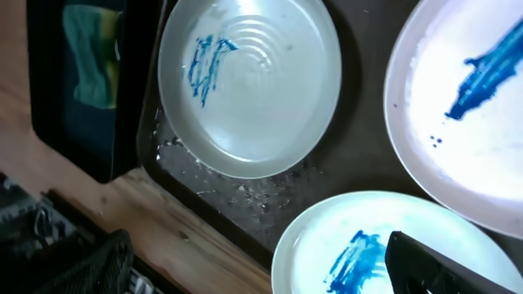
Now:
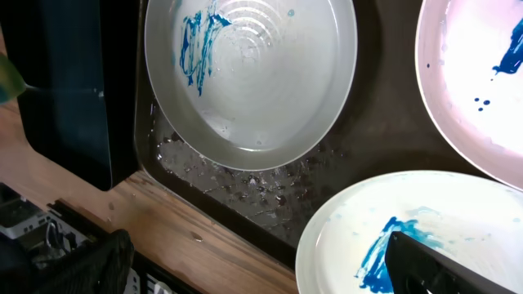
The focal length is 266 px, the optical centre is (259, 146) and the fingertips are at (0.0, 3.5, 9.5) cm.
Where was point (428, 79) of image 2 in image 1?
[394, 116]
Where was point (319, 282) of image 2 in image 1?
[291, 285]
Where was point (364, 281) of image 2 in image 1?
[331, 286]
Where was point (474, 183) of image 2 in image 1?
[425, 206]
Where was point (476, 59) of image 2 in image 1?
[433, 104]
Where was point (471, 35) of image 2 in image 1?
[430, 85]
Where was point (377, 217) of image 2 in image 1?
[346, 229]
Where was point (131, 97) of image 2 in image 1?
[140, 100]
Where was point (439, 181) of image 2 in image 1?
[398, 202]
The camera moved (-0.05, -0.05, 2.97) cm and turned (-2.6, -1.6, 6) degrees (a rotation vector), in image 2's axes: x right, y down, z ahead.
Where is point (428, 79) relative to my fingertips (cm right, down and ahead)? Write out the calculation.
In image 1: (394, 116)
Lens distortion: small
Corrected for the turn = (394, 116) rotated by (2.6, 1.6, -6) degrees = (400, 88)
Shift in x = 400 - 428 = -28 px
Pixels from centre = 400 - 259 = 141 px
Depth = (focal length * move right - pixels from centre * move ahead) / shift = (266 * (-0.05) - 141 * 2.97) / (-28) = (-13.3 - 418.77) / (-28) = -432.07 / (-28) = 15.4 cm
Right of the camera = (x - centre x) * depth / focal length = (428 - 259) * 15.4 / 266 = 9.8 cm
Down from the camera = (y - centre y) * depth / focal length = (79 - 146) * 15.4 / 266 = -3.9 cm
Offset = (right, down, depth) - fingertips = (9.8, -3.9, 15.4) - (0.0, 3.5, 9.5) = (9.8, -7.4, 5.9) cm
If I closed now, would that point be between the fingertips? no
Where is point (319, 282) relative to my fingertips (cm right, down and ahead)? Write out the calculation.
In image 1: (291, 285)
Lens distortion: small
Corrected for the turn = (291, 285) rotated by (2.6, 1.6, -6) degrees = (311, 266)
Shift in y = 266 - 282 = -16 px
Pixels from centre = 266 - 146 = 120 px
Depth = (focal length * move down - pixels from centre * move ahead) / shift = (266 * (-0.05) - 120 * 2.97) / (-16) = (-13.3 - 356.4) / (-16) = -369.7 / (-16) = 23.1 cm
Right of the camera = (x - centre x) * depth / focal length = (319 - 259) * 23.1 / 266 = 5.2 cm
Down from the camera = (y - centre y) * depth / focal length = (282 - 146) * 23.1 / 266 = 11.8 cm
Offset = (right, down, depth) - fingertips = (5.2, 11.8, 23.1) - (0.0, 3.5, 9.5) = (5.2, 8.3, 13.6) cm
If I closed now, would that point be between the fingertips? no
